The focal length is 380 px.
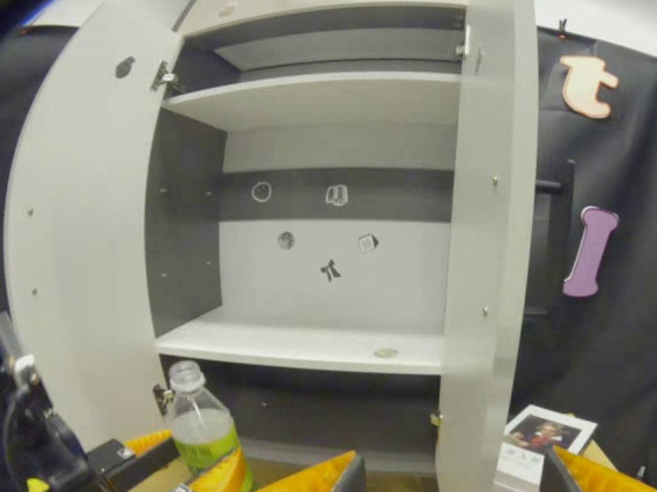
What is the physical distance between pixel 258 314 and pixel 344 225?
26.4cm

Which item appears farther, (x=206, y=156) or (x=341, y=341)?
(x=206, y=156)

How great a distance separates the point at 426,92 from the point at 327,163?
0.899 feet

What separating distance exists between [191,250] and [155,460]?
472 millimetres

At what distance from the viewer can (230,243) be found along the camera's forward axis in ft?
2.58

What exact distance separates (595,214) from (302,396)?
924 mm

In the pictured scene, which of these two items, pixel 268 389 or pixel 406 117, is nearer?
pixel 406 117

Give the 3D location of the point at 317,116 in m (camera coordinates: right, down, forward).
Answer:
(-0.036, -0.275, 0.658)

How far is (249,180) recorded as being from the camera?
0.77 m

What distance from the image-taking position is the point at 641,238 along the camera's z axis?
0.77 m

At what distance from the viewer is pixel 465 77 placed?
0.40m

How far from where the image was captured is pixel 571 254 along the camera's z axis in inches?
33.26

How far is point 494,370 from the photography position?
19.3cm

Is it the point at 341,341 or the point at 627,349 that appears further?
the point at 627,349

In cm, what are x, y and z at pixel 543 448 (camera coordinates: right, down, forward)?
(36.3, 40.5, 47.8)

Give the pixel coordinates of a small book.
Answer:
[543,445]

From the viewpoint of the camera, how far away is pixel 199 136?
67.1 cm

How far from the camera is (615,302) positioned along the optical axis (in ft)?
2.63
